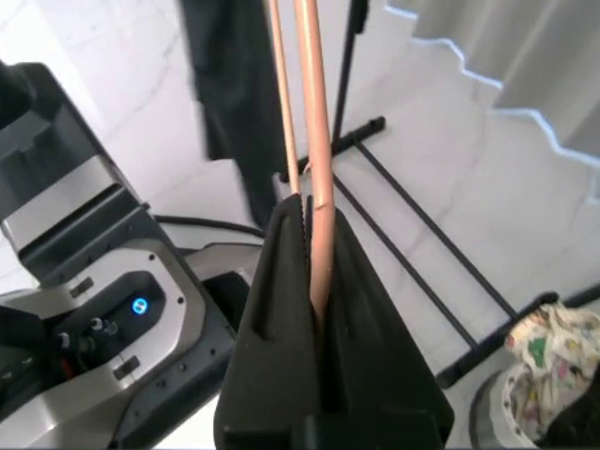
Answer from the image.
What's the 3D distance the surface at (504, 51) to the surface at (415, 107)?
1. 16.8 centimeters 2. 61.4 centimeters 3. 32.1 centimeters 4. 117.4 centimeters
3
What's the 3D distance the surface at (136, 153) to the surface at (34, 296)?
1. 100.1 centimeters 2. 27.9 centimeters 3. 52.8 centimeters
1
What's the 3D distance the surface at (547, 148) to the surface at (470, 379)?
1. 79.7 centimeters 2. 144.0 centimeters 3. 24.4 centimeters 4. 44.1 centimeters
1
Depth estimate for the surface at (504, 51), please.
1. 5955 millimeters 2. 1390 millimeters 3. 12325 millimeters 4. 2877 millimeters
2
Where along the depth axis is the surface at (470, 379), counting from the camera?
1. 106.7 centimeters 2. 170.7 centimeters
1
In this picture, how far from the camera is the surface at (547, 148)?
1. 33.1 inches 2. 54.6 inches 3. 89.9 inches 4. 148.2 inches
2
